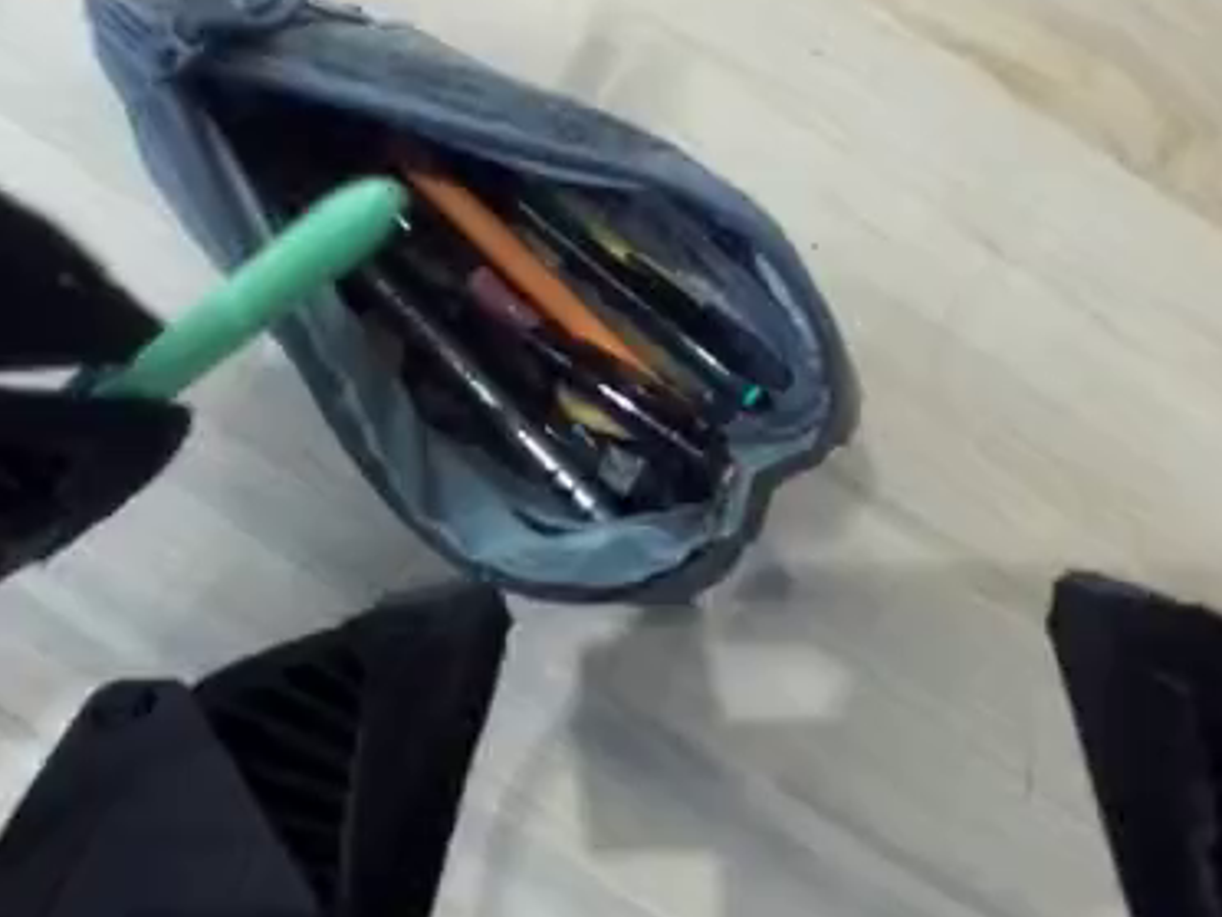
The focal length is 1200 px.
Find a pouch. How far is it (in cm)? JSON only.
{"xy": [658, 527], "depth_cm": 33.9}
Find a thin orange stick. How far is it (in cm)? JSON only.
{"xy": [527, 281], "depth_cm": 34.3}
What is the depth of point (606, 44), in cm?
38.4
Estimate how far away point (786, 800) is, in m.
0.382
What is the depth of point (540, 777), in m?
0.382
